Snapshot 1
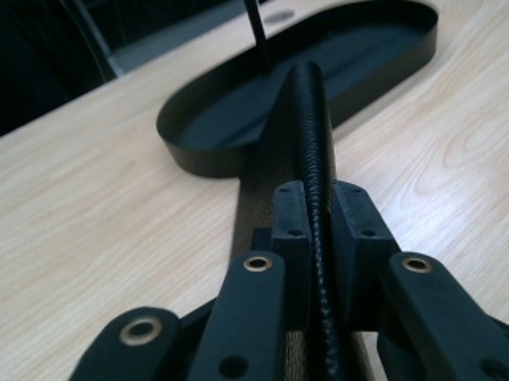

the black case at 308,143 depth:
160mm.
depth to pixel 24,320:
231mm.
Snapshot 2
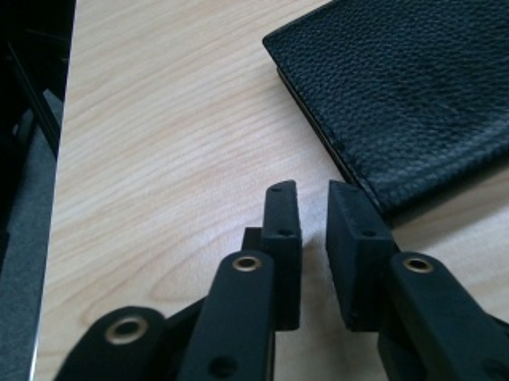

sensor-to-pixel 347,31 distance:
133mm.
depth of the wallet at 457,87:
105mm.
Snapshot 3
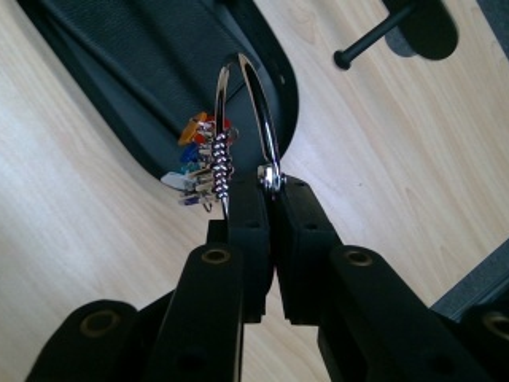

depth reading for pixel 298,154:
332mm.
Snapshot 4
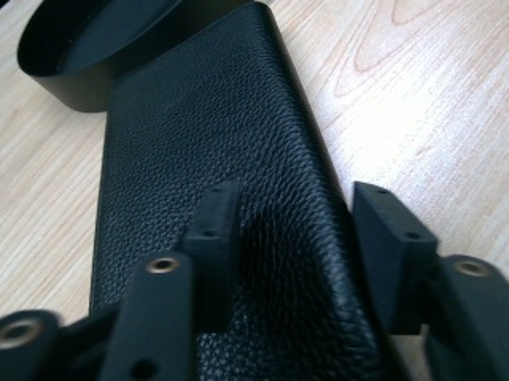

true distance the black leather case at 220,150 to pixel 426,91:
81mm.
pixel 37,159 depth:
216mm.
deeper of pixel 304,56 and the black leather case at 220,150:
Pixel 304,56.
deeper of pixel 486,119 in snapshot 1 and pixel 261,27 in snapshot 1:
Pixel 261,27 in snapshot 1.
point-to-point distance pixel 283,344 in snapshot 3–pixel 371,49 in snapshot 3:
302mm.
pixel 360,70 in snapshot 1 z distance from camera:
335mm.
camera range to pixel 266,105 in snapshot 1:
338mm.
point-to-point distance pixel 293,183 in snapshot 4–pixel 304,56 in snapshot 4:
91mm.
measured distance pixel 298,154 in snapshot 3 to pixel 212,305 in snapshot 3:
281mm.
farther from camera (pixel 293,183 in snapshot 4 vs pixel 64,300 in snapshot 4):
Pixel 64,300 in snapshot 4.
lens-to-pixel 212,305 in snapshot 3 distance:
60mm.
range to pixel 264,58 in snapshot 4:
143mm.
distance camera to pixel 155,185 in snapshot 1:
296mm.
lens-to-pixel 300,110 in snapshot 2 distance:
143mm.
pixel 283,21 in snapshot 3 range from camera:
320mm.
